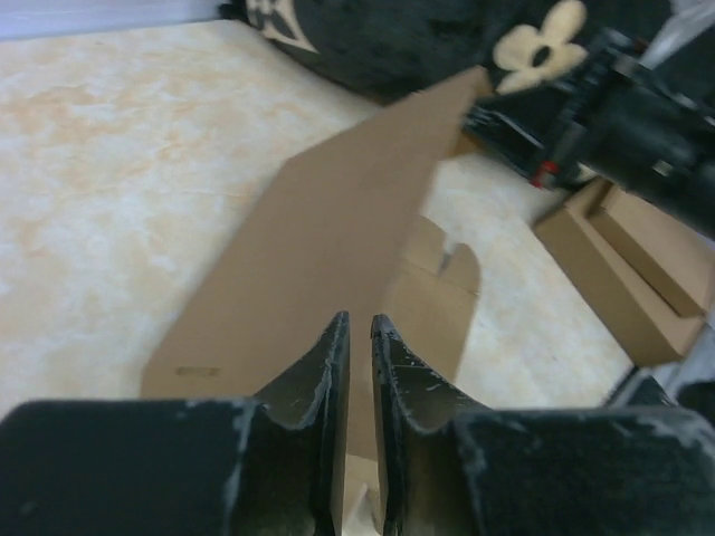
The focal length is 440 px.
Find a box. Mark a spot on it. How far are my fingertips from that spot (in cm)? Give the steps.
Where the fingertips would meet: at (365, 325), depth ≈ 14.9 cm
Box: at (651, 332), depth ≈ 60.1 cm
Ahead = object depth - fingertip depth = 60.1 - 14.9 = 45.2 cm
Right of the fingertips ≈ 40.1 cm
Down from the fingertips ≈ 6.9 cm
Total distance = √(ahead² + right² + down²) = √(45.2² + 40.1² + 6.9²) = 60.8 cm
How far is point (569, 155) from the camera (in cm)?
28.1
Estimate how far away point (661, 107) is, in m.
0.26
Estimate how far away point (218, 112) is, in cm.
51.6
